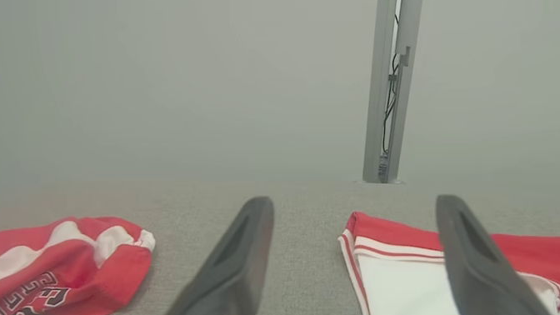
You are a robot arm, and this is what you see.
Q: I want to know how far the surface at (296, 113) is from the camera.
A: 0.765 m
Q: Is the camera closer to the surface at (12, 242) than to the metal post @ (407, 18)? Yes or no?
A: Yes
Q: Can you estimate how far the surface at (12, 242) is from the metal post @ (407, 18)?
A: 0.621 m
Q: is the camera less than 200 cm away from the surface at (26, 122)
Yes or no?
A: Yes
